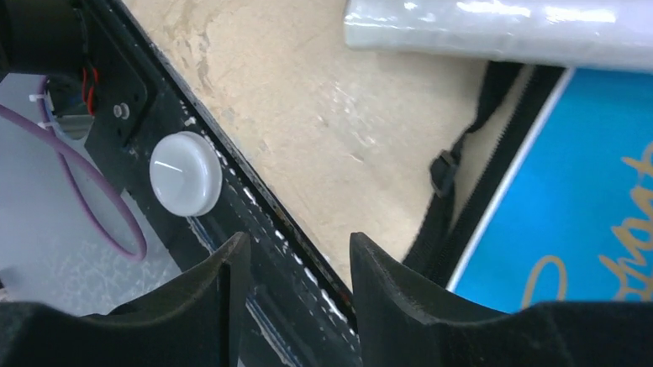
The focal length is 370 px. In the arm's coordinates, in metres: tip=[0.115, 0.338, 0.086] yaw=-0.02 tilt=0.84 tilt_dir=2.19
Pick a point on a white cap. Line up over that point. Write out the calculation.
White cap: pixel (186, 172)
Spot straight below the gripper: (375, 199)
Offset right in the image ≈ -0.141 m
Offset up in the image ≈ 0.005 m
Image right, in the arm's axes = (cos(yaw), sin(yaw)) = (cos(-0.02), sin(-0.02)) = (1.000, -0.020)
Image up, in the arm's axes = (-sin(yaw), cos(yaw)) = (0.020, 1.000)
Move = offset right · image right + offset up · image up = -0.141 · (1.000, -0.020) + 0.005 · (0.020, 1.000) = (-0.141, 0.008) m
New position = tip + move = (0.115, 0.338) + (-0.141, 0.008) = (-0.026, 0.346) m
Distance to move = √((-0.141)² + 0.008²) = 0.141 m
Already lined up (within 0.02 m)? 0.141 ≥ 0.02, so no
